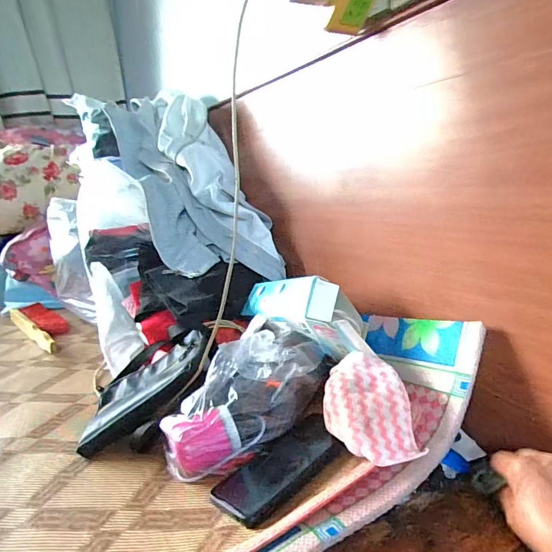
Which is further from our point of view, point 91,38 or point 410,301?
point 91,38

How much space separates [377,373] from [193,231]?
19.21 inches

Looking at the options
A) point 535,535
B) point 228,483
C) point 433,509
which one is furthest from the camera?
point 228,483

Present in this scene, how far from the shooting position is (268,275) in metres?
0.76

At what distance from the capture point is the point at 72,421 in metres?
0.61

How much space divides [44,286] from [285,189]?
2.690ft

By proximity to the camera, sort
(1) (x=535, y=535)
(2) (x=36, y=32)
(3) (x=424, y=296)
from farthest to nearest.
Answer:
(2) (x=36, y=32), (3) (x=424, y=296), (1) (x=535, y=535)

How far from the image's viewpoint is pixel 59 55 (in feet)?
5.20

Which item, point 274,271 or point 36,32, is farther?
point 36,32

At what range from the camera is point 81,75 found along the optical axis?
1.64 metres

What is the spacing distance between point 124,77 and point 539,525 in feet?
6.33

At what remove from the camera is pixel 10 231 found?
3.706ft

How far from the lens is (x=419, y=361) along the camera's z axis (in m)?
0.49

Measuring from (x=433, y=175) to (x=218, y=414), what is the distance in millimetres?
376

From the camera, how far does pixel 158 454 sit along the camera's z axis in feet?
1.67

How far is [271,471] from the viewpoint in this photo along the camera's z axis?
478 millimetres

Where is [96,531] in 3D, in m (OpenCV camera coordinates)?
(-0.180, 0.257, 0.411)

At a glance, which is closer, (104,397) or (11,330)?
(104,397)

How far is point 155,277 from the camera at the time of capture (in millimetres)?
761

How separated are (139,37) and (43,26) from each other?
355 mm

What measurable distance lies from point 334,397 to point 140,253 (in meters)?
0.53

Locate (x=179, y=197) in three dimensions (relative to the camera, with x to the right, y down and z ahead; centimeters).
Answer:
(-19.5, -15.8, 82.5)

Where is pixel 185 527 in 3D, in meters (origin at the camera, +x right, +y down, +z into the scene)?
(-0.089, 0.247, 0.401)
